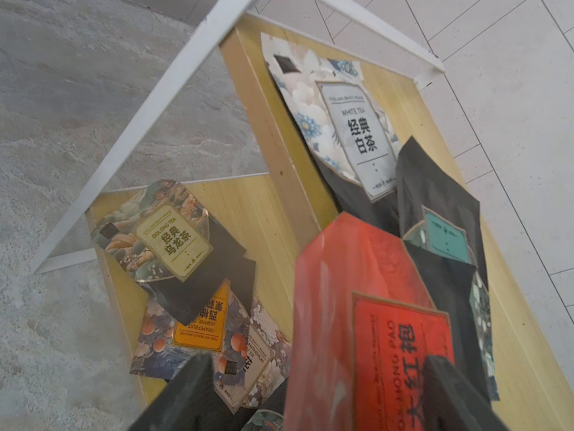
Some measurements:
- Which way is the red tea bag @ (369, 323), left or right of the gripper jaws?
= right
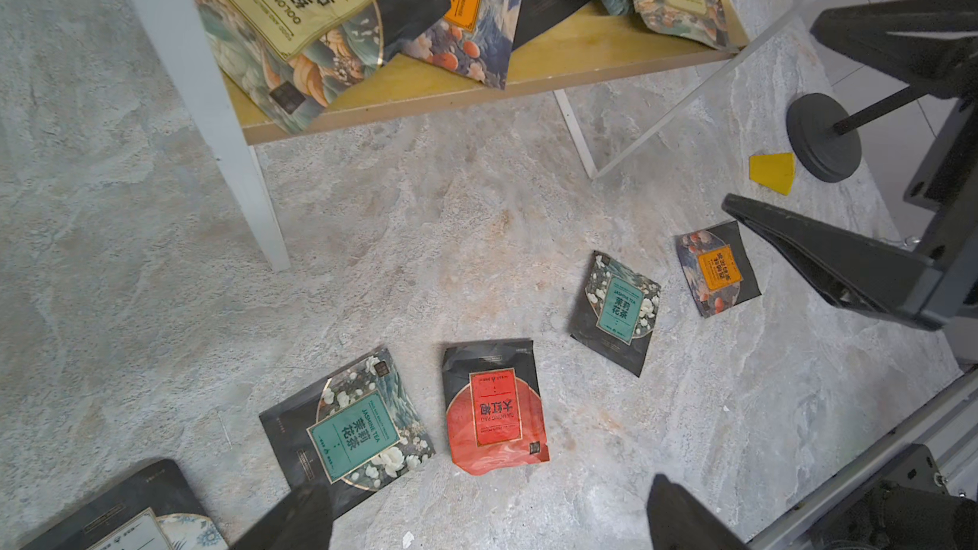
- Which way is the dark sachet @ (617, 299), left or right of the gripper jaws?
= right
